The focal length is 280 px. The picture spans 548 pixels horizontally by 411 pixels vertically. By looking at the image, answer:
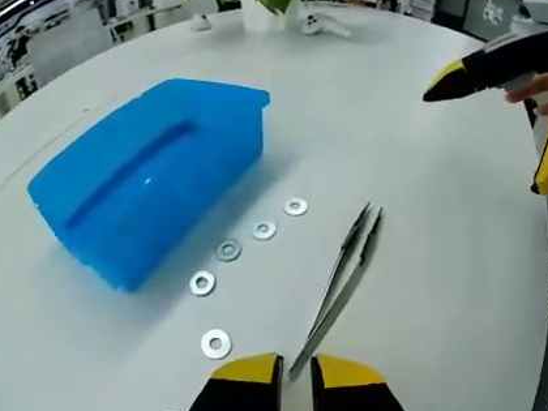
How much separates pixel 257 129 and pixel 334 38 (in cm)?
46.8

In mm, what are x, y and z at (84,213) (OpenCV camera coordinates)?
(-154, 4, 185)

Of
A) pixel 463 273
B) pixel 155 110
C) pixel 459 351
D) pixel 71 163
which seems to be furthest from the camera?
pixel 155 110

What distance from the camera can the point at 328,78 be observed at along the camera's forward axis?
343 mm

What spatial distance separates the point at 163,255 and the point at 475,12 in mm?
7575

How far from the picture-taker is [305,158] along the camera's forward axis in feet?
0.726

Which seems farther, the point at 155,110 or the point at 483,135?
the point at 483,135

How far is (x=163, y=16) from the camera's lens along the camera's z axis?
2.380 m

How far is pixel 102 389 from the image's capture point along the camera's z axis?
105 millimetres

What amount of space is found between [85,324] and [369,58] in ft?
1.735

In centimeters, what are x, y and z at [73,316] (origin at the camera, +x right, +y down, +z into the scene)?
(-13.3, 6.9, 13.4)

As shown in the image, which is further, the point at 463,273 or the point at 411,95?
the point at 411,95

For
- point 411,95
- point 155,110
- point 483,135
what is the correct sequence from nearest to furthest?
point 155,110, point 483,135, point 411,95

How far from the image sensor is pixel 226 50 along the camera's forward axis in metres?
0.465

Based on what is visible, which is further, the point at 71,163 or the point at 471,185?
the point at 471,185

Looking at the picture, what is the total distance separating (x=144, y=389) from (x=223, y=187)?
14.2 cm

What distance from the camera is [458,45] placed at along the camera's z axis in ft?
2.194

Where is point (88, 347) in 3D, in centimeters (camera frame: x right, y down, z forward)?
(-11.4, 8.2, 12.1)

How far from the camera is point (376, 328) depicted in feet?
0.415

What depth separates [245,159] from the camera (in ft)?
0.678

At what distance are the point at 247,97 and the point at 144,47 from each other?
0.614 metres

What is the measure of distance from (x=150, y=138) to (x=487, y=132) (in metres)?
0.382

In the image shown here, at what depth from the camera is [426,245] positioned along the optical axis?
0.520 feet
